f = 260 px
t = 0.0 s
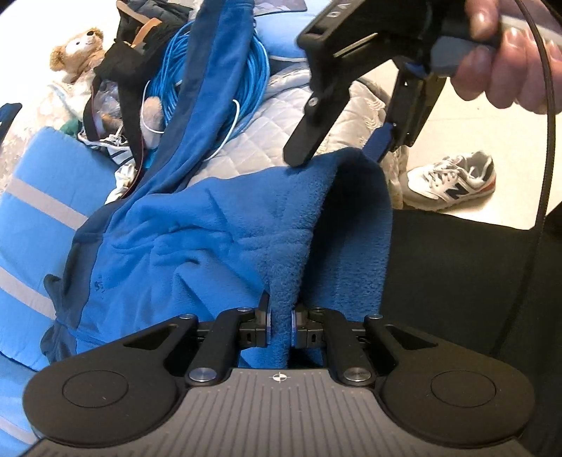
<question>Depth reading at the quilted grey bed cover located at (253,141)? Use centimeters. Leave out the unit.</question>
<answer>39.5</answer>
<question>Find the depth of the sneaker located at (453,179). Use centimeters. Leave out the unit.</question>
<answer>47.6</answer>
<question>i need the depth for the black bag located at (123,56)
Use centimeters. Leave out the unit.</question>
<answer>47.7</answer>
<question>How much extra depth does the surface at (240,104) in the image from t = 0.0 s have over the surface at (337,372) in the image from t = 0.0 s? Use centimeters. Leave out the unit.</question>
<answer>34.1</answer>
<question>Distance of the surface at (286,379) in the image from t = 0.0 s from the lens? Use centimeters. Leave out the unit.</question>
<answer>6.1</answer>
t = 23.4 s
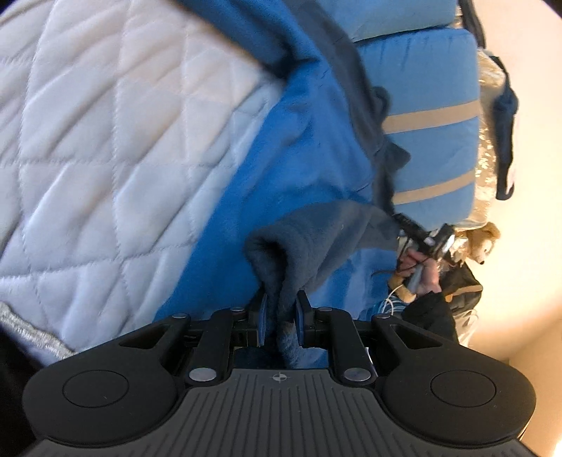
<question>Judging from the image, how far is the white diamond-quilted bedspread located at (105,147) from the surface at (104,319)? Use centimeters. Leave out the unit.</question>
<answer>7.3</answer>
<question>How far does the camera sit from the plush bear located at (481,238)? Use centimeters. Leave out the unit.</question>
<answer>86.6</answer>
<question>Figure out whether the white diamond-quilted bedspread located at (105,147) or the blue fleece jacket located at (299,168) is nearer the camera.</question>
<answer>white diamond-quilted bedspread</answer>
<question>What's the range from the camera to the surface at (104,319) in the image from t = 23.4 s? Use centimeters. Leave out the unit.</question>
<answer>9.3</answer>
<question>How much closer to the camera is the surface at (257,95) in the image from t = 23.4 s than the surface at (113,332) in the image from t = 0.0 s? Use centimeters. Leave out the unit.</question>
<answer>13.8</answer>
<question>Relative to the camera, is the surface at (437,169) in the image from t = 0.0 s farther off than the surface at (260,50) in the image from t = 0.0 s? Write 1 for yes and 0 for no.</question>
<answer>1</answer>
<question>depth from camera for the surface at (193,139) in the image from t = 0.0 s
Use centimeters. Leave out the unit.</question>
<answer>41.2</answer>
